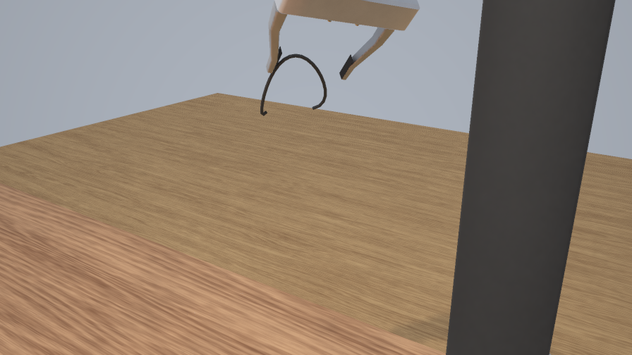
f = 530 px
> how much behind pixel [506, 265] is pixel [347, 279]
About 211 cm.
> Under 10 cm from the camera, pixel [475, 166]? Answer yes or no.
No.
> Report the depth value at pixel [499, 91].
About 27 cm.
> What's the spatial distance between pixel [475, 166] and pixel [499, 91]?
About 4 cm.
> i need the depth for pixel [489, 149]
About 28 cm.
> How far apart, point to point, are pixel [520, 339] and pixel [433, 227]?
About 266 cm.
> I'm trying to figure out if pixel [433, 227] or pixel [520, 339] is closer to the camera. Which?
Pixel [520, 339].
